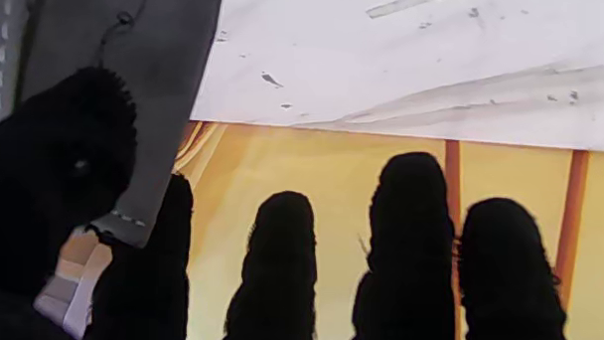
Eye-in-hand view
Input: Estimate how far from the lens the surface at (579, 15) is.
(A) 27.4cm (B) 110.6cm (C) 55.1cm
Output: A
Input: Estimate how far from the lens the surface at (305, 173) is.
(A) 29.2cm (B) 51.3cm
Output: B
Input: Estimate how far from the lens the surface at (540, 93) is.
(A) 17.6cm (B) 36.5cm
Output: B
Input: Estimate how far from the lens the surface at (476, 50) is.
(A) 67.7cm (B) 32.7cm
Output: B
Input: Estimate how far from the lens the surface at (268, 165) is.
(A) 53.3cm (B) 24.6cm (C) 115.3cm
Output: A
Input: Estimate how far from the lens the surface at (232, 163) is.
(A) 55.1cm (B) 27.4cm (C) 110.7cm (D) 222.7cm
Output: A
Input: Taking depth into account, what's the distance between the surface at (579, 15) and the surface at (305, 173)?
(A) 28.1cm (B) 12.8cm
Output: A
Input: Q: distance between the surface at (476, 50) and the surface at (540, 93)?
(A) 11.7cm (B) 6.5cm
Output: B
